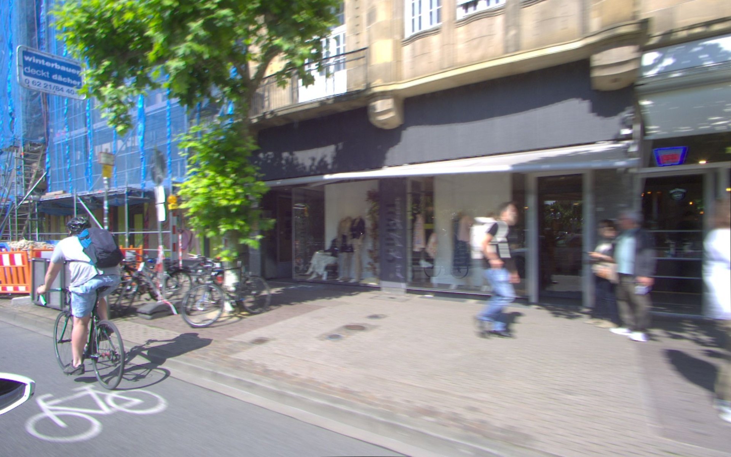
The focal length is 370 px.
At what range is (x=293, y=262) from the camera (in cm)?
1188

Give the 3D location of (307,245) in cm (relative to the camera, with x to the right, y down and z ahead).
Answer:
(-202, 33, 1287)

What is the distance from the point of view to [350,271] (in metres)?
10.1

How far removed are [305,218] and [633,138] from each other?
9.16 meters

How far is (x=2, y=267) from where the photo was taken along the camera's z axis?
9.58 m

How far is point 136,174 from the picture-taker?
10.5 m

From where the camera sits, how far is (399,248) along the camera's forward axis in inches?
330

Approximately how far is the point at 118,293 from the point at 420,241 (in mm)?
5864

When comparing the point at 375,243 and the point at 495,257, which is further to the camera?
the point at 375,243

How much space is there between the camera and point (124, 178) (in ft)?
36.0

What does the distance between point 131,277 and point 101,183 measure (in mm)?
9749

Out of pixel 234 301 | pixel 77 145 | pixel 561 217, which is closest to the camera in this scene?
pixel 234 301

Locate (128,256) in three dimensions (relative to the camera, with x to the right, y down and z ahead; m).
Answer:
(-2.37, 0.20, 3.72)

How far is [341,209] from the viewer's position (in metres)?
10.3

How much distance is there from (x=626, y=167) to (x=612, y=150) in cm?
125

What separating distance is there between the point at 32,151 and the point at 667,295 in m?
21.1

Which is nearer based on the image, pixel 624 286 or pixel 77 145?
pixel 624 286

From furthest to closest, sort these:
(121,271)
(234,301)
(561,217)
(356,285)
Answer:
(561,217) > (356,285) > (234,301) > (121,271)

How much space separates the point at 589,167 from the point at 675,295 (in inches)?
191

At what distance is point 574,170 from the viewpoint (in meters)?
4.97

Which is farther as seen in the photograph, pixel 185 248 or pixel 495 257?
pixel 185 248

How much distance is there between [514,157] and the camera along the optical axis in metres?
6.69

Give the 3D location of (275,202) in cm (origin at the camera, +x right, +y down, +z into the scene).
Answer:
(-271, -95, 1124)
